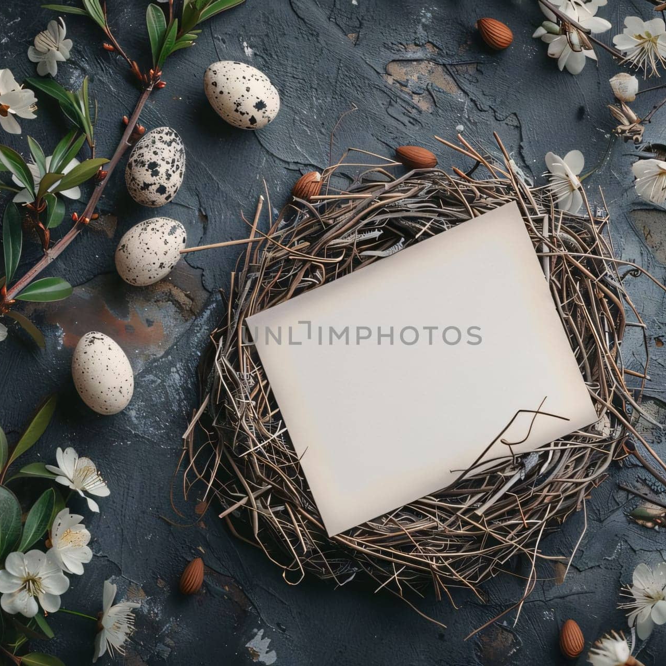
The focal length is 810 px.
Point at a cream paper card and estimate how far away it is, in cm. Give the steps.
Location: (422, 368)
Endpoints: (292, 440), (549, 295)
Apparent size = sqrt((549 - 292)^2 + (440 - 295)^2) = 295 px
True size: about 12.2 cm
Depth = focal length * true size / apparent size = 810 * 12.2 / 295 = 33.5 cm
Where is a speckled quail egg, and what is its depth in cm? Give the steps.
Location: (102, 373)
Endpoints: (88, 333), (115, 413)
Apparent size = sqrt((115 - 88)^2 + (413 - 333)^2) = 84 px
True size: about 3.3 cm
Depth = focal length * true size / apparent size = 810 * 3.3 / 84 = 31.8 cm
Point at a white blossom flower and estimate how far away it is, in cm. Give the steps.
Location: (114, 624)
Endpoints: (110, 656), (116, 585)
Apparent size = sqrt((116 - 110)^2 + (656 - 585)^2) = 71 px
True size: about 2.8 cm
Depth = focal length * true size / apparent size = 810 * 2.8 / 71 = 31.9 cm
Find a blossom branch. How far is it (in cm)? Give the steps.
Location: (89, 206)
Endpoints: (5, 306), (155, 81)
Apparent size = sqrt((155 - 5)^2 + (306 - 81)^2) = 270 px
True size: about 10.9 cm
Depth = focal length * true size / apparent size = 810 * 10.9 / 270 = 32.7 cm
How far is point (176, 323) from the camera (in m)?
0.340
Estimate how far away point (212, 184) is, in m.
0.342
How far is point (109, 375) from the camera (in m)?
0.319
